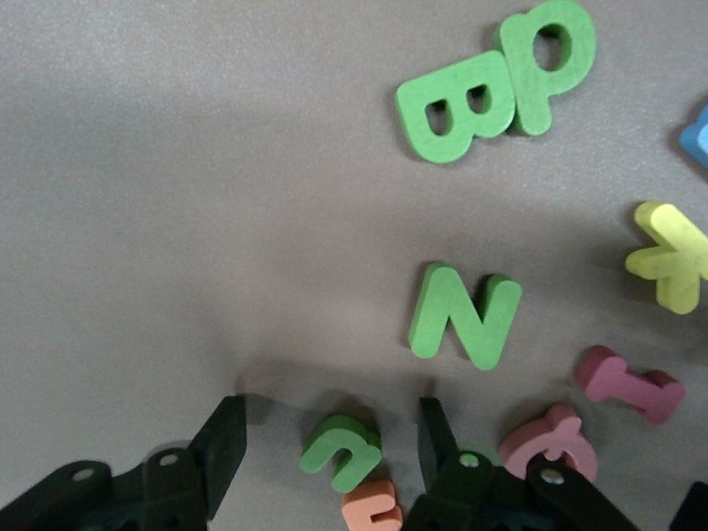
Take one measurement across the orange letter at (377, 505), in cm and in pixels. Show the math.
Real span ≈ 2.1 cm
Opposite edges: (342, 505), (398, 505)
Span in pixels = 398 - 342 = 56 px
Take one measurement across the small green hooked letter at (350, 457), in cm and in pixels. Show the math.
Real span ≈ 2.6 cm
Opposite edges: (312, 432), (371, 472)
Span in pixels = √((371 - 312)² + (472 - 432)²) = 71 px
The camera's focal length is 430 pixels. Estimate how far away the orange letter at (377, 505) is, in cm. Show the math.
Distance = focal length × real span / span in pixels = 430 × 2.1 / 56 = 16.1 cm
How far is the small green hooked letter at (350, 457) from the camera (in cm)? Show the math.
Distance = focal length × real span / span in pixels = 430 × 2.6 / 71 = 15.7 cm
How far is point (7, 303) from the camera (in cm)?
14.5
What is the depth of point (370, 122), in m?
0.128
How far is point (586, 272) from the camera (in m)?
0.140
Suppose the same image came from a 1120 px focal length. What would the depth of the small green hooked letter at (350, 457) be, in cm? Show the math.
Distance = focal length × real span / span in pixels = 1120 × 2.6 / 71 = 41.0 cm
